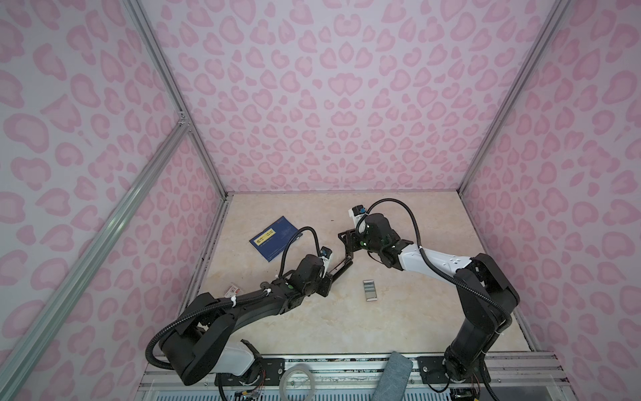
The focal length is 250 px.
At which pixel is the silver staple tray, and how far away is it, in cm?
(369, 288), 91.5 cm
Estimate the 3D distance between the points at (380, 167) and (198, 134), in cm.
78.4
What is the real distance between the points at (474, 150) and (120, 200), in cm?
128.9
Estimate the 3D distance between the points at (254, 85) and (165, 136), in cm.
35.0
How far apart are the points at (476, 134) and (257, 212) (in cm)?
100.4
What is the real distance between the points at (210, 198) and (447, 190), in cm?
116.2
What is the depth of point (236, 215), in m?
1.154
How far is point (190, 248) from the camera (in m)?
1.004
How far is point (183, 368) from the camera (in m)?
0.415
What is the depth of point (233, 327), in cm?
44.6
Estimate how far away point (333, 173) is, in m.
1.179
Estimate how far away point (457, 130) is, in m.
1.025
